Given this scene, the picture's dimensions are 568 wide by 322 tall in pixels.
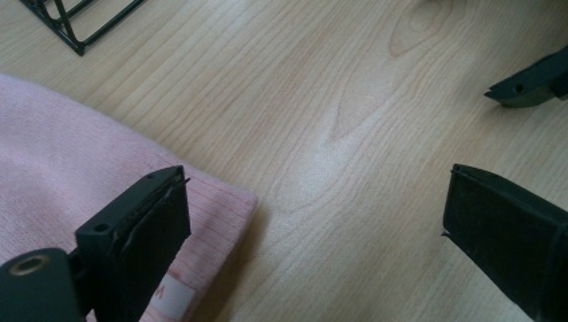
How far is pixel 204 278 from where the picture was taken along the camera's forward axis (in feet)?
0.328

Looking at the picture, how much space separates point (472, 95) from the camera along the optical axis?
0.138 metres

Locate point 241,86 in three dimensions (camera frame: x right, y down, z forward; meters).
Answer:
(-0.023, -0.040, 0.156)

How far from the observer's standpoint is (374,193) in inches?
5.01

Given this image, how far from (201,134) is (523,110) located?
153mm

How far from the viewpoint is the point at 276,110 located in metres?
0.149

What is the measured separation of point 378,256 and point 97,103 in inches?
6.65

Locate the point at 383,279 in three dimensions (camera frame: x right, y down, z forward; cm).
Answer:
(3.9, 4.7, 11.5)

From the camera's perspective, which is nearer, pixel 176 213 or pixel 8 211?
pixel 176 213

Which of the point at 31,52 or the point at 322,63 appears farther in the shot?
the point at 31,52

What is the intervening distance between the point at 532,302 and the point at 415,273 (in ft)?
0.167

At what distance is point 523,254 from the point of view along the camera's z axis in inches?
2.60

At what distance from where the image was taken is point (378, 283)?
0.114m

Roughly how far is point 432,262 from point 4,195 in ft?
0.611

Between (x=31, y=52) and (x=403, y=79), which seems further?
(x=31, y=52)

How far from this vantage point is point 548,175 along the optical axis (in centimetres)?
12.1

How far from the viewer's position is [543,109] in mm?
132

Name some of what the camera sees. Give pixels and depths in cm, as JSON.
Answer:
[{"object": "rack", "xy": [68, 36], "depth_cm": 18.1}]
